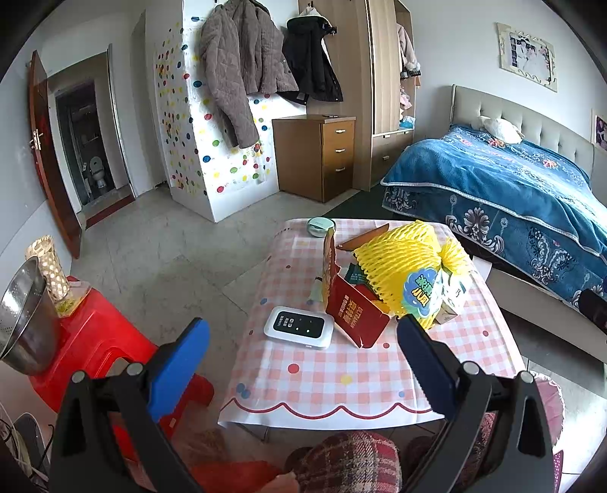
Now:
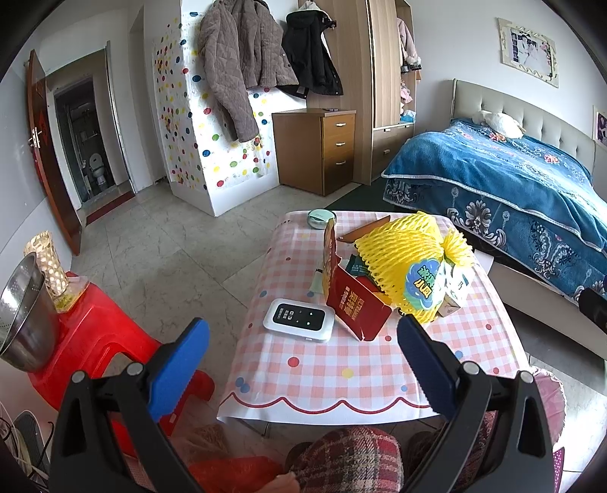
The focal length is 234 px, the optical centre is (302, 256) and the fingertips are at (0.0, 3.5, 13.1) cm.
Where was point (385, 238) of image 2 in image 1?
[384, 247]
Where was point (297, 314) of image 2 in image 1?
[297, 322]
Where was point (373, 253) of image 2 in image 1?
[371, 263]
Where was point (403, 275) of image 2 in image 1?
[401, 284]
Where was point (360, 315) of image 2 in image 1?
[358, 323]
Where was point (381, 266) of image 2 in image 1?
[379, 275]
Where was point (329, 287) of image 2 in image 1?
[328, 295]
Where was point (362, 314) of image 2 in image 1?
[360, 322]
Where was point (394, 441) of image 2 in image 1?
[392, 445]
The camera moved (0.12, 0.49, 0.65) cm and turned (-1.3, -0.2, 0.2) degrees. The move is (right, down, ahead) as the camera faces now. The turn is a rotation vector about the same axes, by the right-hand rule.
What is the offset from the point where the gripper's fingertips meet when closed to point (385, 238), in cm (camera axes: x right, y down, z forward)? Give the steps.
Same point in image 1: (384, 247)
Lens distortion: small
Without the rotation = (384, 247) rotated by (1.3, 0.2, -0.2) degrees = (385, 241)
Parallax in y = 241 - 238 = 3 px, too small to triangulate
Depth: about 30.7 cm
Right of the camera: about 11.4 cm
Down from the camera: about -2.5 cm
Offset = (right, down, depth) - fingertips = (11.4, -2.5, 30.7) - (0.0, 3.5, 13.1) = (11.4, -6.0, 17.6) cm
Between the fingers? no
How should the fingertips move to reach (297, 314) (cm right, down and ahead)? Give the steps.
Same point in image 1: (297, 322)
Lens distortion: small
Without the rotation = (297, 322) rotated by (1.3, 0.2, -0.2) degrees = (298, 316)
Parallax in y = 316 - 314 = 2 px, too small to triangulate
Depth: about 32.4 cm
Right of the camera: about -0.7 cm
Down from the camera: about 8.3 cm
Offset = (right, down, depth) - fingertips = (-0.7, 8.3, 32.4) - (0.0, 3.5, 13.1) = (-0.7, 4.8, 19.3) cm
Between the fingers? no
